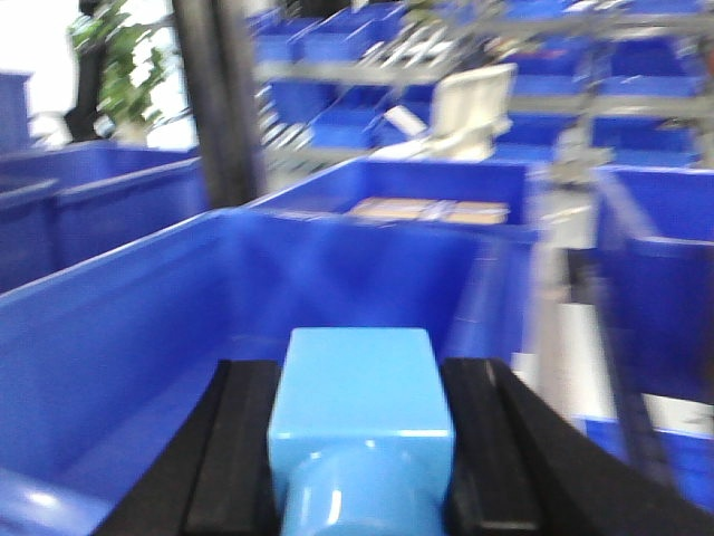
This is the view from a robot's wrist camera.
> please estimate depth for the light-blue block seen at <359, 408>
Measure in metres. Reply in plain English.
It's 0.097 m away.
> How far is the spot at <152, 269> from me, looking through this camera, in metres? Reply in plain English.
About 0.516 m.
> Looking at this photo, what's the depth of the spot at <663, 382>, in metres? Reply in plain English.
Approximately 0.582 m.
> Find the distance between the spot at <536, 497> and the camera. Measure in metres. Reply in plain English.
I'd say 0.082 m.
